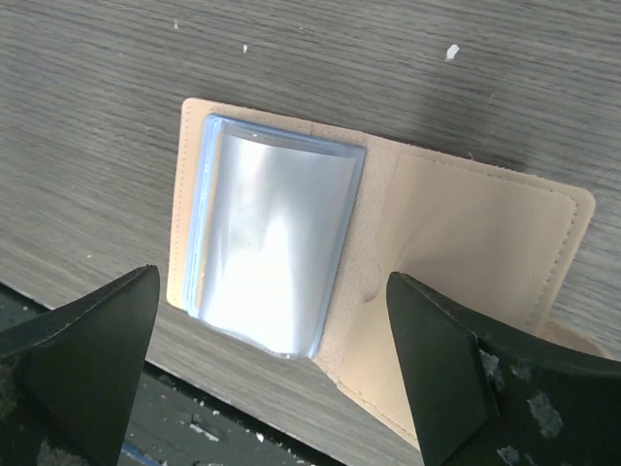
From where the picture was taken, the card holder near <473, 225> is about 13 cm away.
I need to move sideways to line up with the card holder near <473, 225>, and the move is 6 cm right.
